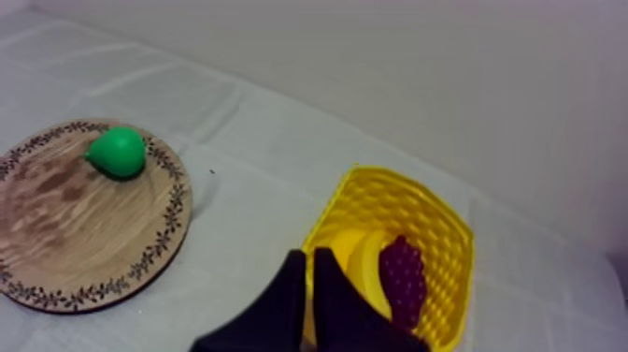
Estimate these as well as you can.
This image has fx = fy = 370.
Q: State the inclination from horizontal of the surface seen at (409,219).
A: 80 degrees
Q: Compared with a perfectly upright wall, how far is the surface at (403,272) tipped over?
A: 78 degrees
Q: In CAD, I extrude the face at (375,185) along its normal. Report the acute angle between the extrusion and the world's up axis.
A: 81 degrees
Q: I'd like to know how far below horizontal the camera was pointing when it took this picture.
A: 42 degrees
